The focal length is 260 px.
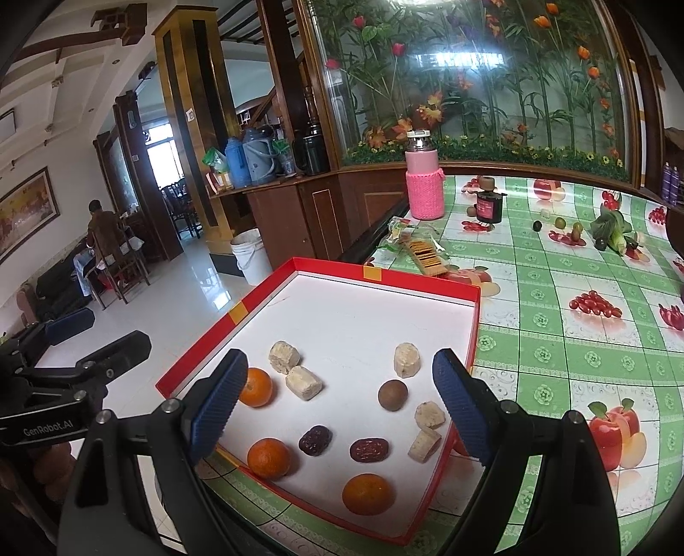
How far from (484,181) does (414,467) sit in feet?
1.601

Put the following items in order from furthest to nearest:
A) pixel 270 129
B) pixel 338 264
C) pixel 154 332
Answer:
pixel 154 332
pixel 270 129
pixel 338 264

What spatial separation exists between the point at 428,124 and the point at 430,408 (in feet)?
4.334

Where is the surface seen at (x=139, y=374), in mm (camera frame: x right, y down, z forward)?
(-1321, 615, 1293)

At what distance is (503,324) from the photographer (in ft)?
0.814

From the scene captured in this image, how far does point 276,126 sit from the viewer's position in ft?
5.082

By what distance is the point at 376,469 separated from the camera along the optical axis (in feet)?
0.502

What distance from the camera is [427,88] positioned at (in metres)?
0.998

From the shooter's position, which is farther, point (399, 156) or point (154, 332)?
point (154, 332)

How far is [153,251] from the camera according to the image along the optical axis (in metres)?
3.099

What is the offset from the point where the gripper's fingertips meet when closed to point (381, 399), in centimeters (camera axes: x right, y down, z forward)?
(3.2, 5.5, 6.0)

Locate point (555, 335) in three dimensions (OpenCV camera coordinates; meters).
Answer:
(0.236, 0.058, 0.211)

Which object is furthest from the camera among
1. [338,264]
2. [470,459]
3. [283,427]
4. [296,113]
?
[296,113]

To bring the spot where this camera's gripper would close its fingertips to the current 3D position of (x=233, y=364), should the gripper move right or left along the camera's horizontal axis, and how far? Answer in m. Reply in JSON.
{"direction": "left", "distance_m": 0.044}

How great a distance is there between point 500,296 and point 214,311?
1.870 metres

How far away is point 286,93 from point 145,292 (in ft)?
8.169

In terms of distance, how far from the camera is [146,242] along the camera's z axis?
3034 millimetres

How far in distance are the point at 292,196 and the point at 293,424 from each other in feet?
4.580

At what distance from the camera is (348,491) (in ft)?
0.417

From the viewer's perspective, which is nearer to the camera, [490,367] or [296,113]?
[490,367]

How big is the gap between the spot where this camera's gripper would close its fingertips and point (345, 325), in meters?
0.158

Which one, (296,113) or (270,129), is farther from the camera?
(270,129)

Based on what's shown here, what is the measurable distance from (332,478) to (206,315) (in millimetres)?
1861

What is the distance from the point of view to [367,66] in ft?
3.419

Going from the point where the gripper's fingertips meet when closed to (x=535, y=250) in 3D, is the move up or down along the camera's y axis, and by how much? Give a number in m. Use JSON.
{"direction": "up", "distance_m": 0.089}

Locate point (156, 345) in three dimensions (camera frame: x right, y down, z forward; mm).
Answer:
(-1319, 462, 1533)

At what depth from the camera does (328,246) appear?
5.369ft
